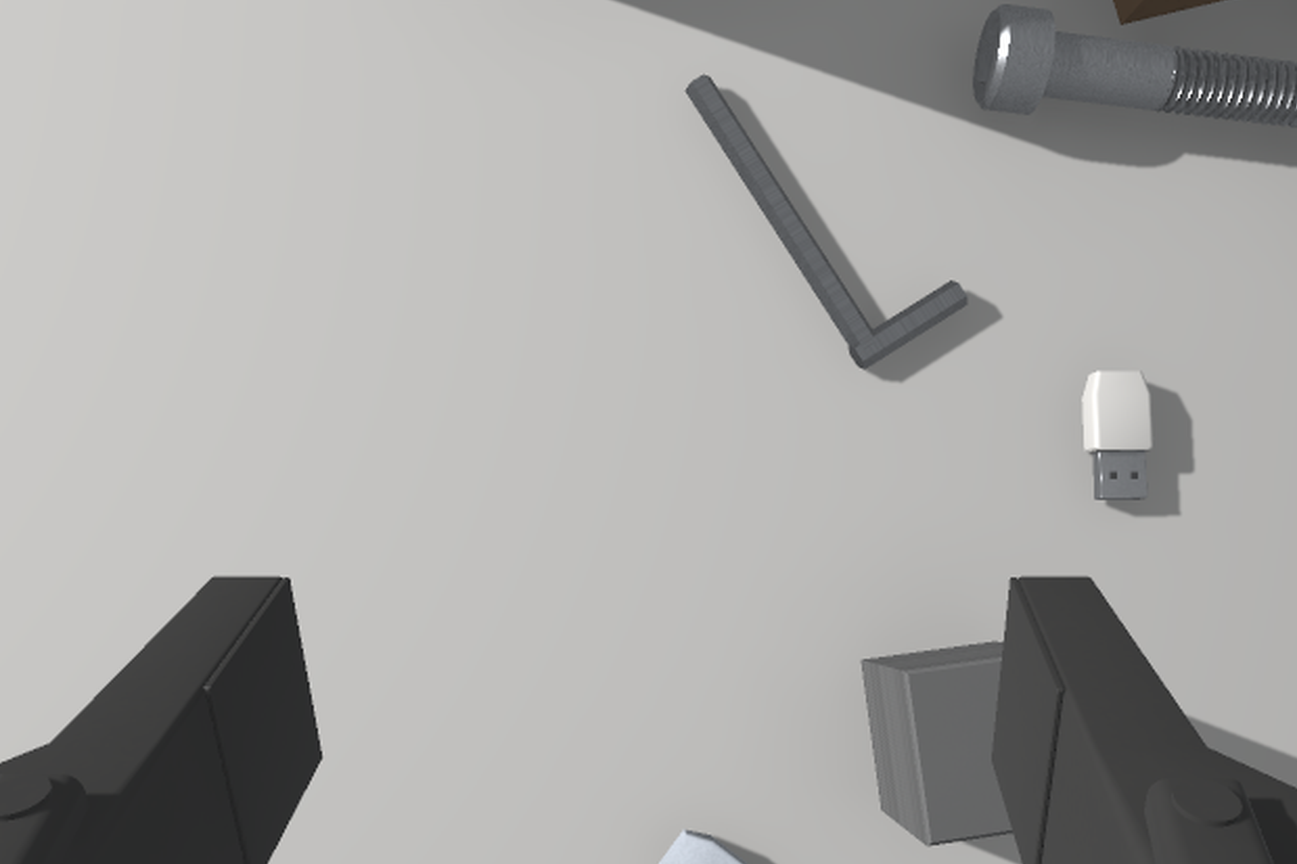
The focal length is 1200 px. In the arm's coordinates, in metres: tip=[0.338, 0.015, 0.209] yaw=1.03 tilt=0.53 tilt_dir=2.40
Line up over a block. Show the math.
Block: pixel (938, 741)
Spot straight below the gripper: (625, 627)
Offset right in the image ≈ 0.064 m
Offset up in the image ≈ -0.023 m
Image right, in the arm's axes = (cos(yaw), sin(yaw)) = (cos(1.03), sin(1.03)) = (0.515, 0.857)
Image up, in the arm's axes = (-sin(yaw), cos(yaw)) = (-0.857, 0.515)
Move = offset right * image right + offset up * image up = 0.064 * (0.515, 0.857) + (-0.023) * (-0.857, 0.515) = (0.053, 0.043) m
New position = tip + move = (0.338, 0.015) + (0.053, 0.043) = (0.391, 0.058) m
Distance to move = sqrt(0.053^2 + 0.043^2) = 0.068 m
Lined up already (within 0.02 m)? 0.068 >= 0.02, so no
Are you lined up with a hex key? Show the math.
Hex key: pixel (808, 249)
Spot straight below the gripper: (625, 627)
Offset right in the image ≈ 0.044 m
Offset up in the image ≈ 0.092 m
Image right, in the arm's axes = (cos(yaw), sin(yaw)) = (cos(1.03), sin(1.03)) = (0.515, 0.857)
Image up, in the arm's axes = (-sin(yaw), cos(yaw)) = (-0.857, 0.515)
Move = offset right * image right + offset up * image up = 0.044 * (0.515, 0.857) + 0.092 * (-0.857, 0.515) = (-0.056, 0.085) m
New position = tip + move = (0.338, 0.015) + (-0.056, 0.085) = (0.282, 0.100) m
Distance to move = sqrt((-0.056)^2 + 0.085^2) = 0.102 m
Lined up (within 0.02 m)? 0.102 >= 0.02, so no
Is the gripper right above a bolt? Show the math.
Bolt: pixel (1149, 76)
Spot straight below the gripper: (625, 627)
Offset right in the image ≈ 0.127 m
Offset up in the image ≈ 0.133 m
Image right, in the arm's axes = (cos(yaw), sin(yaw)) = (cos(1.03), sin(1.03)) = (0.515, 0.857)
Image up, in the arm's axes = (-sin(yaw), cos(yaw)) = (-0.857, 0.515)
Move = offset right * image right + offset up * image up = 0.127 * (0.515, 0.857) + 0.133 * (-0.857, 0.515) = (-0.049, 0.177) m
New position = tip + move = (0.338, 0.015) + (-0.049, 0.177) = (0.289, 0.192) m
Distance to move = sqrt((-0.049)^2 + 0.177^2) = 0.184 m
Lined up (within 0.02 m)? 0.184 >= 0.02, so no
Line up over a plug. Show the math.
Plug: pixel (1118, 432)
Spot straight below the gripper: (625, 627)
Offset right in the image ≈ 0.121 m
Offset up in the image ≈ 0.047 m
Image right, in the arm's axes = (cos(yaw), sin(yaw)) = (cos(1.03), sin(1.03)) = (0.515, 0.857)
Image up, in the arm's axes = (-sin(yaw), cos(yaw)) = (-0.857, 0.515)
Move = offset right * image right + offset up * image up = 0.121 * (0.515, 0.857) + 0.047 * (-0.857, 0.515) = (0.022, 0.128) m
New position = tip + move = (0.338, 0.015) + (0.022, 0.128) = (0.360, 0.143) m
Distance to move = sqrt(0.022^2 + 0.128^2) = 0.130 m
Lined up already (within 0.02 m)? 0.130 >= 0.02, so no
